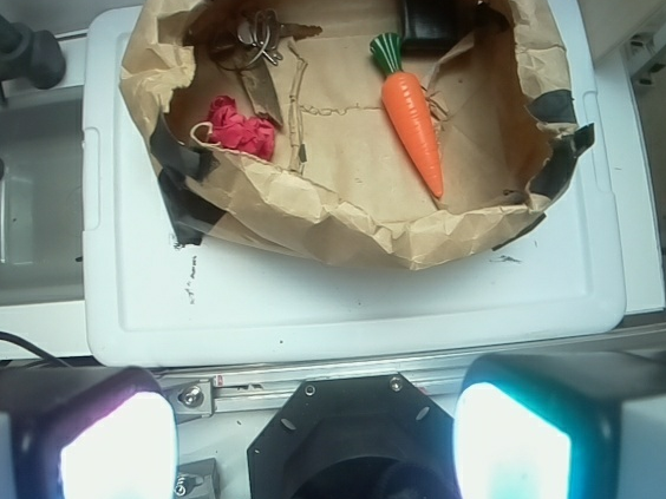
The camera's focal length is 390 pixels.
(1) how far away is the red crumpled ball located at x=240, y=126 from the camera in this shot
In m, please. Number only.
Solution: 0.269
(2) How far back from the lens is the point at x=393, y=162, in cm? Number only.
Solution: 30.0
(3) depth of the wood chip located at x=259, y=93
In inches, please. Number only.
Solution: 11.6
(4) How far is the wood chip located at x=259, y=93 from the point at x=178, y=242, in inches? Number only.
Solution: 5.2
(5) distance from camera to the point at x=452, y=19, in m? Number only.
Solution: 0.296
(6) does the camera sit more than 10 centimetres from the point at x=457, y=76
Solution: Yes
